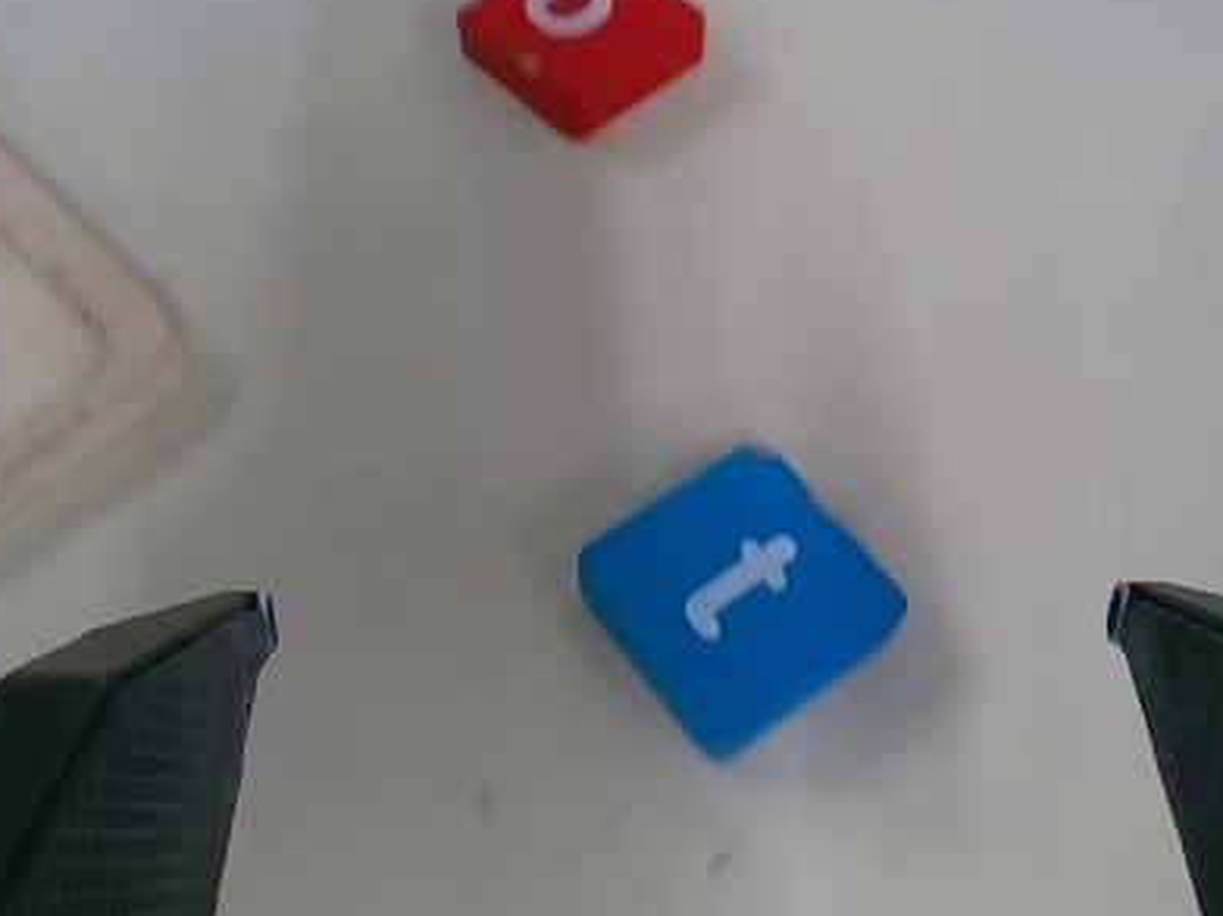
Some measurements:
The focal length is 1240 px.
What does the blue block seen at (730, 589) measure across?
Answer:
I'd put it at 0.031 metres.
